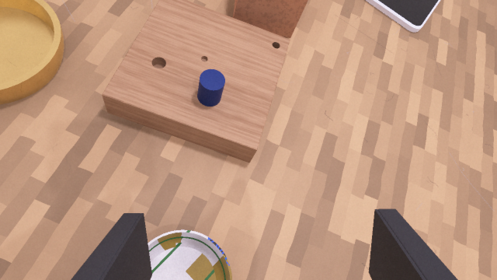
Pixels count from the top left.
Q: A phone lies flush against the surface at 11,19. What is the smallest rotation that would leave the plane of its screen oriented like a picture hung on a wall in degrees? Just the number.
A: 90
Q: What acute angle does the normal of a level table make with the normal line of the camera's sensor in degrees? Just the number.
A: 28
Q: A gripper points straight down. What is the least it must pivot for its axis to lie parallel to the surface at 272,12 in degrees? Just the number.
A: 0
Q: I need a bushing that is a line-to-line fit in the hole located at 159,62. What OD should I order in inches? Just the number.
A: 0.4
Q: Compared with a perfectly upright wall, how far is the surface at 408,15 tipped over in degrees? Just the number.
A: 89
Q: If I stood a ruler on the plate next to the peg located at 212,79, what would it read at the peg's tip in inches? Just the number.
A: 0.8
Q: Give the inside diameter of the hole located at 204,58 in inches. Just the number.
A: 0.2
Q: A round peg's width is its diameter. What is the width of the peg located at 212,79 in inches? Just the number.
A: 0.6
